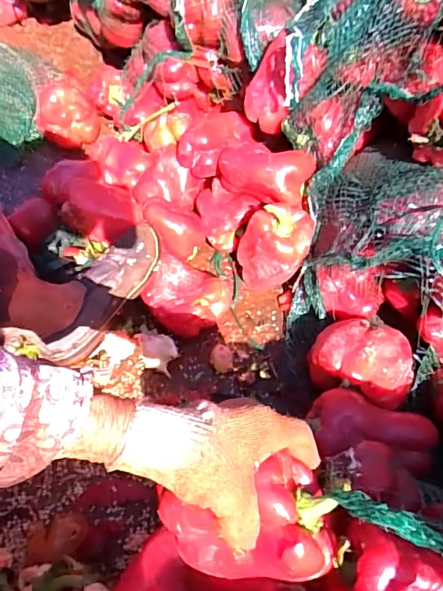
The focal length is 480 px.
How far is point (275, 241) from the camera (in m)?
0.624
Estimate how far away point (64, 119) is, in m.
0.883
